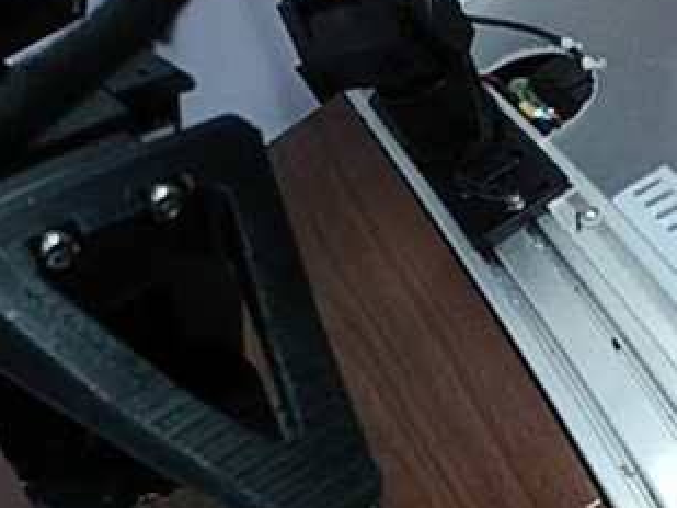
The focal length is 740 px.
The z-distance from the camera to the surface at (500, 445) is 33.9 centimetres.
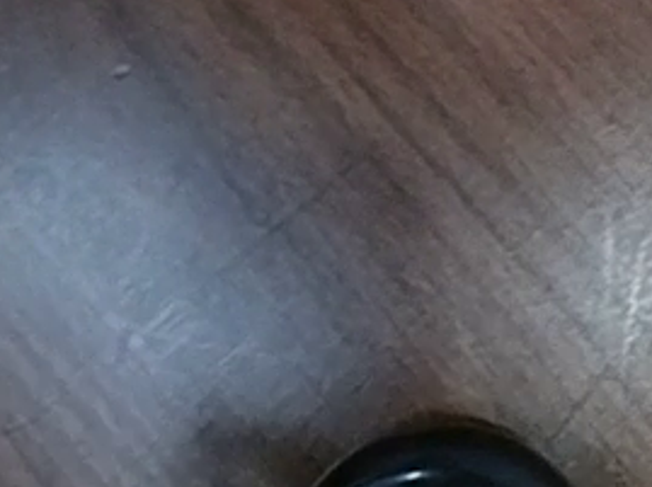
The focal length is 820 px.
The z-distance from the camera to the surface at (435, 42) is 13.4 centimetres.
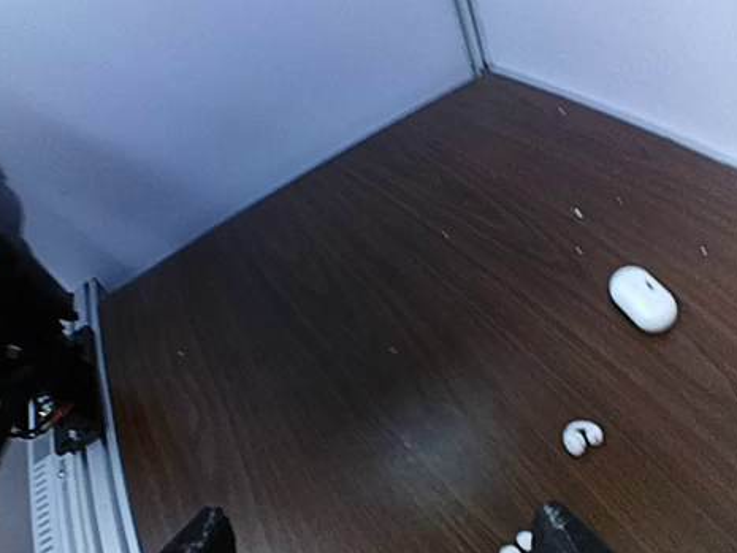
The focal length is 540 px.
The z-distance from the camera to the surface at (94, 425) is 51.6 centimetres.
